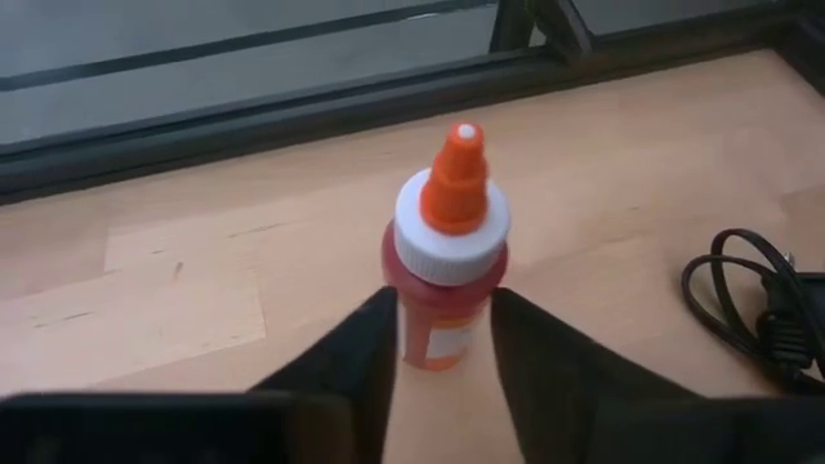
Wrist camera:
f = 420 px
The horizontal and vertical correction to target the red bottle at (445, 233) is 0 in left and 1 in up.
